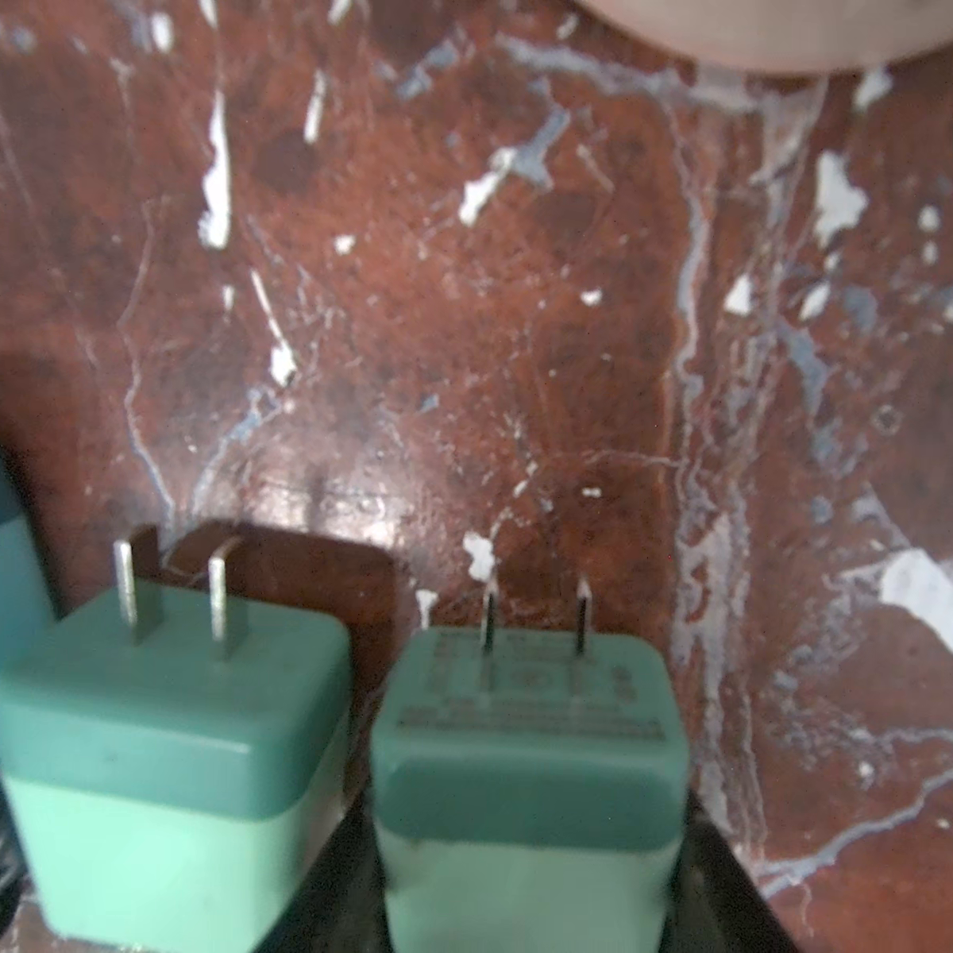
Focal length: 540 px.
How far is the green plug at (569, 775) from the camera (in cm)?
6.8
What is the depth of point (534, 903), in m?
0.071
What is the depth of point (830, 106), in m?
0.066
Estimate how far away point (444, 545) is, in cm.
8.7
